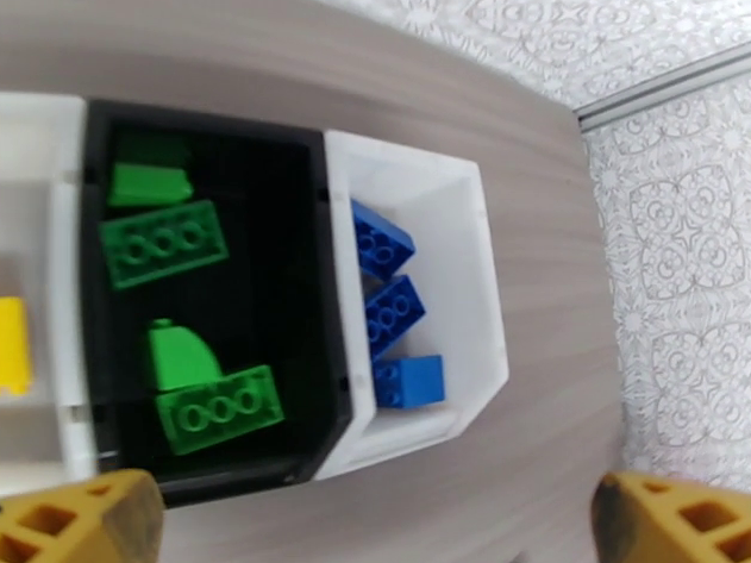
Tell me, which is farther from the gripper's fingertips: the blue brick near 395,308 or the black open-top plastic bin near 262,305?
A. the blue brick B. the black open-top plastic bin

A

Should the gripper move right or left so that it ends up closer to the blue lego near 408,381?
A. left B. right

B

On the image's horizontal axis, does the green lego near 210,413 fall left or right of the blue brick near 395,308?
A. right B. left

B

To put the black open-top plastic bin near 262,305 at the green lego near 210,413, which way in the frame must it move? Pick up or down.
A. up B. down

B

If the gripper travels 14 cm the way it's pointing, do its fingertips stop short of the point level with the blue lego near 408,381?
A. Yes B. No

A

